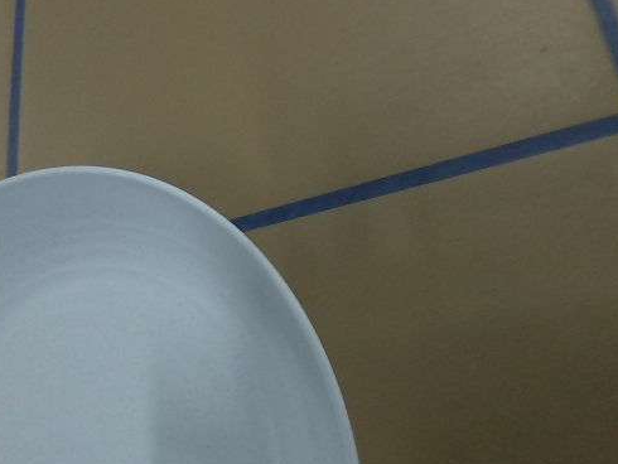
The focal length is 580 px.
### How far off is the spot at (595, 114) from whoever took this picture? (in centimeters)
28.6 cm

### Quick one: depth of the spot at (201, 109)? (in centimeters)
37.8 cm

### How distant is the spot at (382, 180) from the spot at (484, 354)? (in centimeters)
10.4 cm

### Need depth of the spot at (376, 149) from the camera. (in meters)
0.325 m

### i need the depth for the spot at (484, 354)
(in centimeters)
27.7 cm

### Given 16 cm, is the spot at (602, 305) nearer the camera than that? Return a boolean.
false

